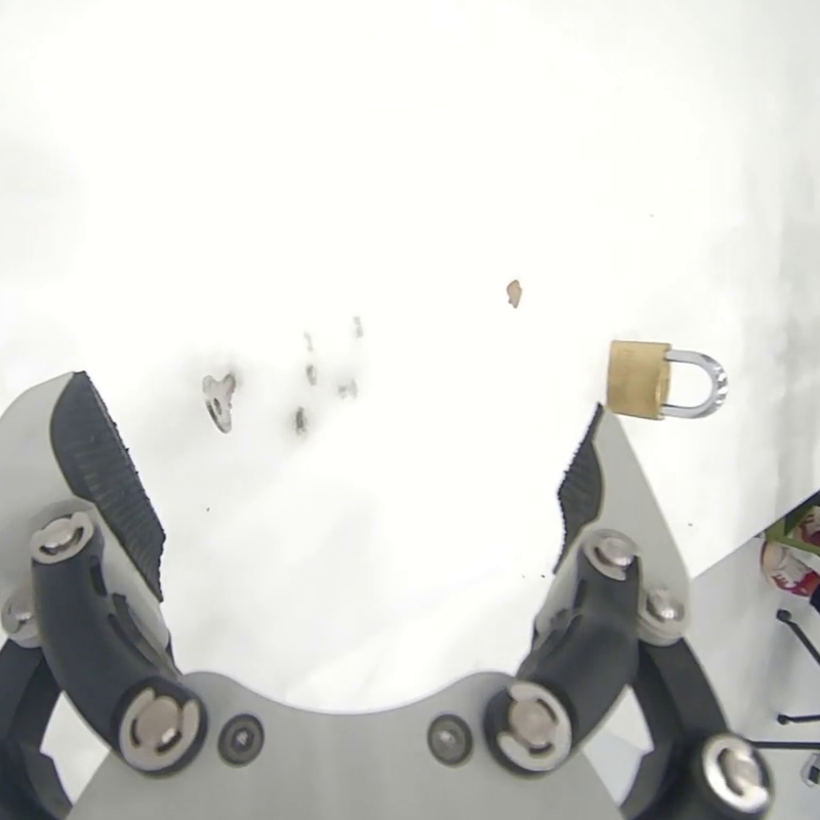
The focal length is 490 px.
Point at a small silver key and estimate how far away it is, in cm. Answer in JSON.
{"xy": [218, 395], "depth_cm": 18.3}
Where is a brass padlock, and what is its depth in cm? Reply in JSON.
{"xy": [649, 375], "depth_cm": 27.8}
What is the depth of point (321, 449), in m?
0.210
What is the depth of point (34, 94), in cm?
14.3
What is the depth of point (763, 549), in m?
2.078
